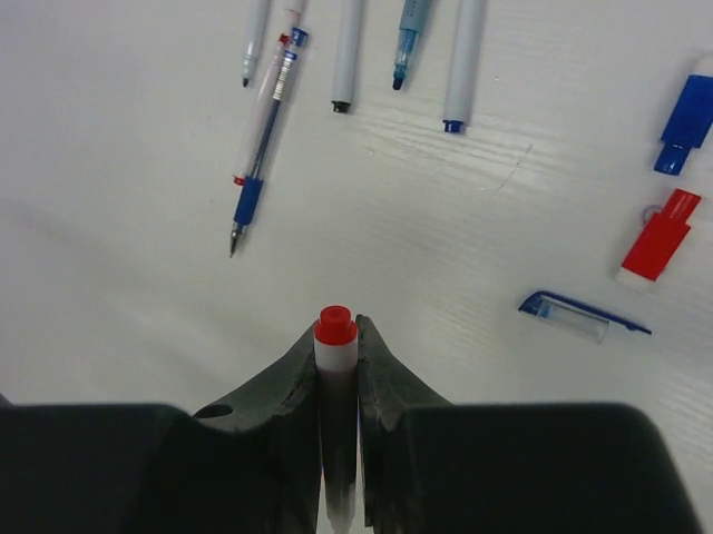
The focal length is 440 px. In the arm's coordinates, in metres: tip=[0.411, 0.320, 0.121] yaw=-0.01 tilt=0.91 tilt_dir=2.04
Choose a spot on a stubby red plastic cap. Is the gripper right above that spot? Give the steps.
Stubby red plastic cap: at (660, 236)
Where the gripper would land: (431, 294)
Error right in the picture ≈ 0.092 m
Error up in the picture ≈ 0.029 m
Picture right, in the arm's axes = (cos(yaw), sin(yaw)) = (cos(-0.01), sin(-0.01)) = (1.000, -0.010)
Picture up, in the arm's axes = (-sin(yaw), cos(yaw)) = (0.010, 1.000)
Move = error right * picture right + error up * picture up = 0.092 * (1.000, -0.010) + 0.029 * (0.010, 1.000) = (0.092, 0.028) m
Goal = tip + move = (0.411, 0.320) + (0.092, 0.028) = (0.503, 0.348) m
Length of the move = sqrt(0.092^2 + 0.028^2) = 0.096 m
Lined up (within 0.02 m)? 0.096 >= 0.02, so no
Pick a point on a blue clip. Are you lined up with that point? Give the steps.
Blue clip: at (579, 317)
Where the gripper would land: (431, 294)
Error right in the picture ≈ 0.066 m
Error up in the picture ≈ -0.005 m
Picture right, in the arm's axes = (cos(yaw), sin(yaw)) = (cos(-0.01), sin(-0.01)) = (1.000, -0.010)
Picture up, in the arm's axes = (-sin(yaw), cos(yaw)) = (0.010, 1.000)
Move = error right * picture right + error up * picture up = 0.066 * (1.000, -0.010) + (-0.005) * (0.010, 1.000) = (0.066, -0.006) m
Goal = tip + move = (0.411, 0.320) + (0.066, -0.006) = (0.477, 0.314) m
Length of the move = sqrt(0.066^2 + (-0.006)^2) = 0.066 m
Lined up (within 0.02 m)? 0.066 >= 0.02, so no
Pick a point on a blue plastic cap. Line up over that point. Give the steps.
Blue plastic cap: at (684, 122)
Where the gripper would land: (431, 294)
Error right in the picture ≈ 0.097 m
Error up in the picture ≈ 0.068 m
Picture right, in the arm's axes = (cos(yaw), sin(yaw)) = (cos(-0.01), sin(-0.01)) = (1.000, -0.010)
Picture up, in the arm's axes = (-sin(yaw), cos(yaw)) = (0.010, 1.000)
Move = error right * picture right + error up * picture up = 0.097 * (1.000, -0.010) + 0.068 * (0.010, 1.000) = (0.098, 0.067) m
Goal = tip + move = (0.411, 0.320) + (0.098, 0.067) = (0.509, 0.387) m
Length of the move = sqrt(0.098^2 + 0.067^2) = 0.119 m
Lined up already (within 0.02 m)? 0.119 >= 0.02, so no
